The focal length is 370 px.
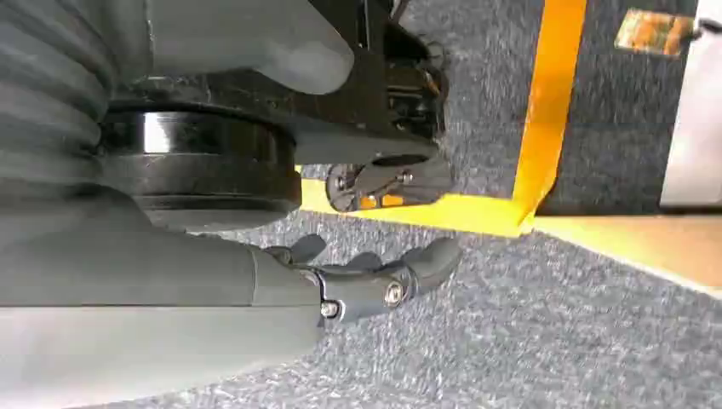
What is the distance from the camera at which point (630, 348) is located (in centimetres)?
59.9

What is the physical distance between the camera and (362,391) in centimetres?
81.2

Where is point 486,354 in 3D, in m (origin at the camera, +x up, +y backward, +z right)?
(-0.280, -0.695, 0.237)

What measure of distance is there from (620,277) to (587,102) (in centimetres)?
29.5

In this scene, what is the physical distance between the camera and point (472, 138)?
2.247ft

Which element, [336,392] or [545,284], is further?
[336,392]

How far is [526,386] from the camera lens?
667 mm

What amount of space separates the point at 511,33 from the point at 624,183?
1.059 feet

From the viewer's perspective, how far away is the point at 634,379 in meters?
0.598

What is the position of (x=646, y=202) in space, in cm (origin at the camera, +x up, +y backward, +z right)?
(0.8, -58.0, 45.3)

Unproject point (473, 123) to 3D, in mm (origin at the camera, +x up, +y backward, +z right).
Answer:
(156, -688, 210)

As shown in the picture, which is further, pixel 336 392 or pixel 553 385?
pixel 336 392

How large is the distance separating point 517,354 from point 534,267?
167 millimetres

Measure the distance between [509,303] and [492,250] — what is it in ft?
0.330

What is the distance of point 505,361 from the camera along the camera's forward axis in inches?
26.80

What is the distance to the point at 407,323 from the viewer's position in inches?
29.97

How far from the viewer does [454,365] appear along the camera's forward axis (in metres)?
0.723

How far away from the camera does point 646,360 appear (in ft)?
1.938

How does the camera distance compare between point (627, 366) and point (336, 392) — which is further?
point (336, 392)

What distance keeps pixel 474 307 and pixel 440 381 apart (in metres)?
0.172

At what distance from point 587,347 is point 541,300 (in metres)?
0.103
